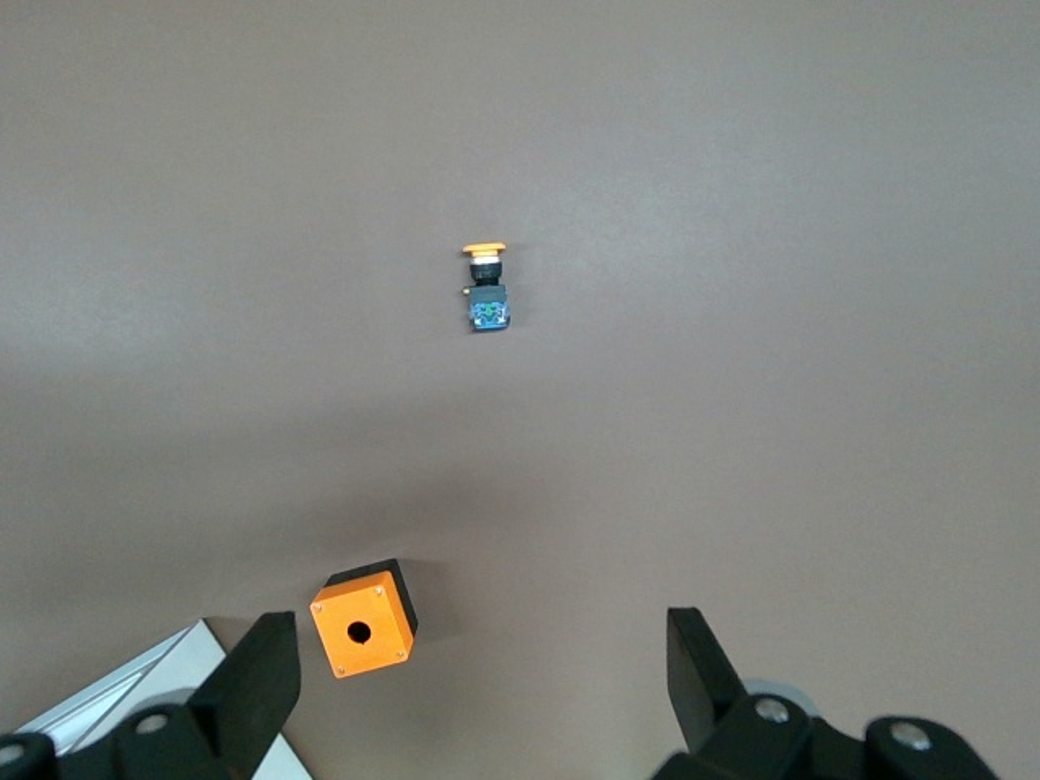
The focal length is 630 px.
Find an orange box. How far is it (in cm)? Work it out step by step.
Position in the image: (363, 613)
Edge pixels: (348, 571), (380, 667)
Size in pixels = sqrt((380 - 348)^2 + (667 - 571)^2) = 101 px
Actual size ≈ 9.5 cm
Distance = focal length * actual size / size in pixels = 630 * 9.5 / 101 = 59.3 cm
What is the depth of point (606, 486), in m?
0.62
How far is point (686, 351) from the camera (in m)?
0.60
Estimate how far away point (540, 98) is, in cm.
56.6
